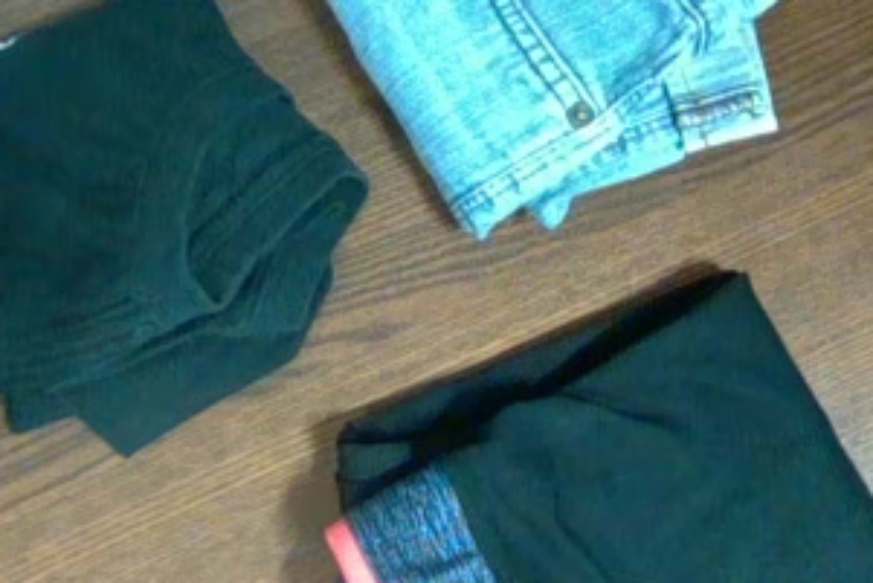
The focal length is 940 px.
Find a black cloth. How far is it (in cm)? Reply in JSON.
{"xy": [108, 192], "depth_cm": 33.6}
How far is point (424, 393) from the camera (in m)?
0.360
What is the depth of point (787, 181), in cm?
38.2
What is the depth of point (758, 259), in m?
0.376
